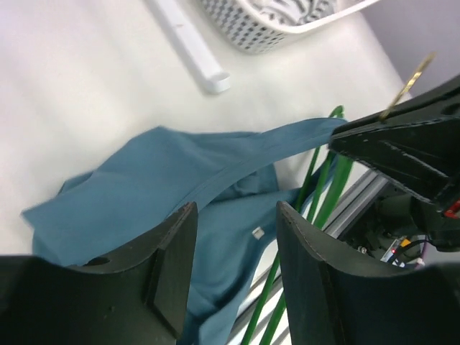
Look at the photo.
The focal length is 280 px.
the white basket at pixel (256, 35) left/right from fingers (cm; positive means right) ... 2.5
TCP approach offset of the white basket at pixel (256, 35) (cm) ... 28.6
lateral correction for the cloth at pixel (165, 169) ... left
forward reach from fingertips to the cloth at pixel (165, 169) (cm) ... 11.0
